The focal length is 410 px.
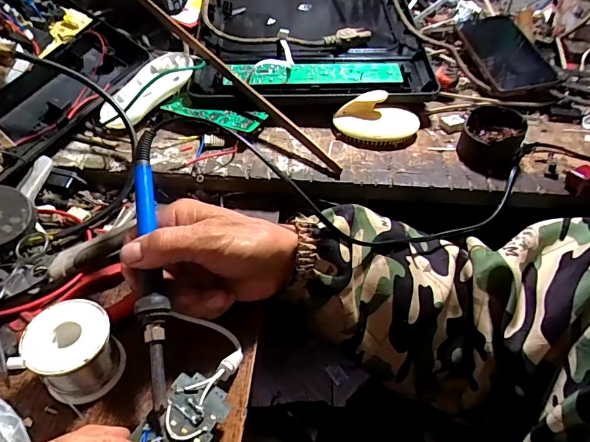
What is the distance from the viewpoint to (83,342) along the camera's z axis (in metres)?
0.263

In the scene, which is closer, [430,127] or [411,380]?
[411,380]

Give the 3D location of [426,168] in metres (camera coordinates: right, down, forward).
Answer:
(0.136, -0.055, 0.428)

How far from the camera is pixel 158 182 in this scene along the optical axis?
0.418 meters

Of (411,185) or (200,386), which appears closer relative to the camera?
(200,386)

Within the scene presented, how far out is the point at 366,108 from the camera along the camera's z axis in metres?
0.457

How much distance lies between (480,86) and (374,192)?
23.4cm

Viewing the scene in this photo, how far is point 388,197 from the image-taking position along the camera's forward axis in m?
0.422

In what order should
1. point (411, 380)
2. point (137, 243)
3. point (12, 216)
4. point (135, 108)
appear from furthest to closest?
point (135, 108)
point (411, 380)
point (12, 216)
point (137, 243)

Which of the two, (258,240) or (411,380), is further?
(411,380)

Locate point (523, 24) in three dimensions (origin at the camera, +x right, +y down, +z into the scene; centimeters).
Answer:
(32.7, -28.1, 58.8)

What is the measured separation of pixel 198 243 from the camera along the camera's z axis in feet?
0.908

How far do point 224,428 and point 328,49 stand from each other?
0.443 meters

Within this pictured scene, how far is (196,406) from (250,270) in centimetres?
9.6

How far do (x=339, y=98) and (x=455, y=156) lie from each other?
14.1 cm

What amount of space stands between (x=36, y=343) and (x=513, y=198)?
42.3 centimetres

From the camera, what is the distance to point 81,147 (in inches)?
16.97

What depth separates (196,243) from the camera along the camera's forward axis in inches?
10.87

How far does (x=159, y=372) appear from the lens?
264mm

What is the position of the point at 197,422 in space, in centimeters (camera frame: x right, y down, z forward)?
(-6.2, 12.9, 26.2)

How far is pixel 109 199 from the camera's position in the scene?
0.418m

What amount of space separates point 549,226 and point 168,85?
427mm

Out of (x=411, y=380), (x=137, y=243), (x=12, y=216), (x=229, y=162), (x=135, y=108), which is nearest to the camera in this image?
(x=137, y=243)
